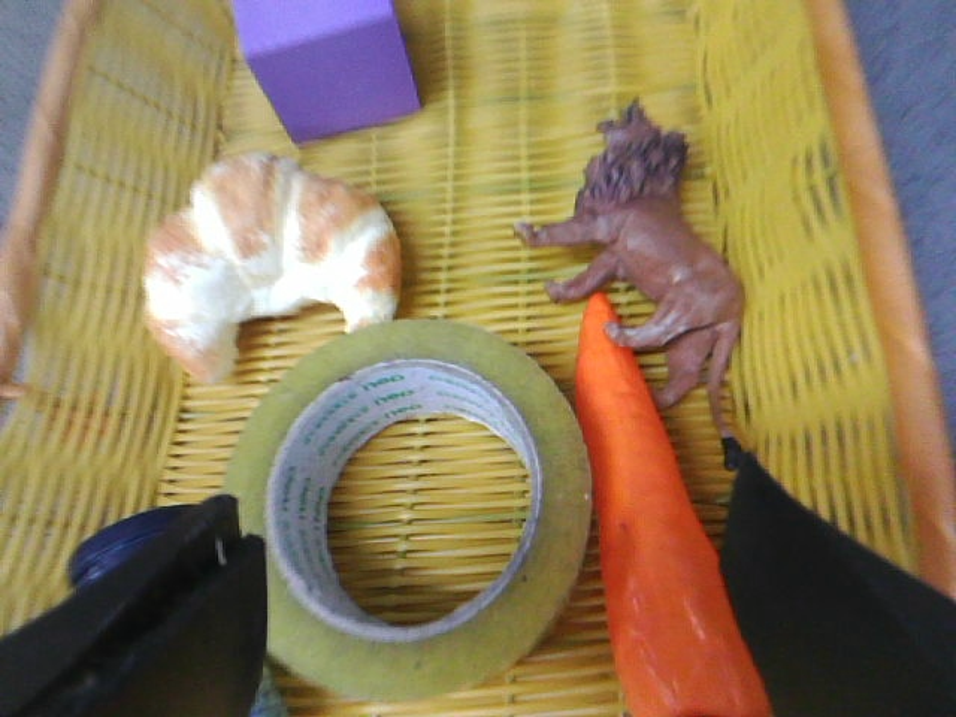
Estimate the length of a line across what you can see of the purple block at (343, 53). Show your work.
Physical size ~ 5.8 cm
Opposite edges: (255, 74), (402, 39)
Size in pixels = sqrt((402 - 255)**2 + (74 - 39)**2) = 151 px
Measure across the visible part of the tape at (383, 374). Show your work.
Physical size ~ 11.1 cm
Opposite edges: (367, 327), (464, 686)
Size in pixels = sqrt((464 - 367)**2 + (686 - 327)**2) = 372 px
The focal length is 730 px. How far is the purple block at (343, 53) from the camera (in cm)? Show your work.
Depth = focal length * physical size / size in pixels = 730 * 5.8 / 151 = 28.0 cm
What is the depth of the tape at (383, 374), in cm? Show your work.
Depth = focal length * physical size / size in pixels = 730 * 11.1 / 372 = 21.8 cm
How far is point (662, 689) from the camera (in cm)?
19.7
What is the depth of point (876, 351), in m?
0.208
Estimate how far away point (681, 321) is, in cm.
25.4
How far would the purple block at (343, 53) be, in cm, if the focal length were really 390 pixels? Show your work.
Depth = focal length * physical size / size in pixels = 390 * 5.8 / 151 = 15.0 cm
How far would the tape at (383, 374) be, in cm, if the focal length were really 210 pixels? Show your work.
Depth = focal length * physical size / size in pixels = 210 * 11.1 / 372 = 6.3 cm
